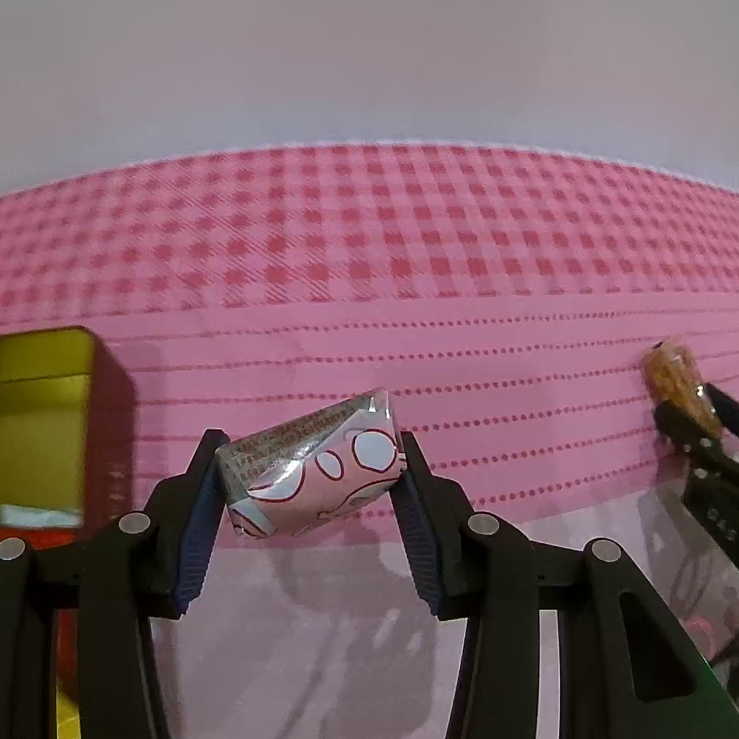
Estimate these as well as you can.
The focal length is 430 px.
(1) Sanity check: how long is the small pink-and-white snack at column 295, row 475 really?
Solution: About 41 mm, I think.
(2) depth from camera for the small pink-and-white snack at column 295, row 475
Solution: I'd say 87 mm.
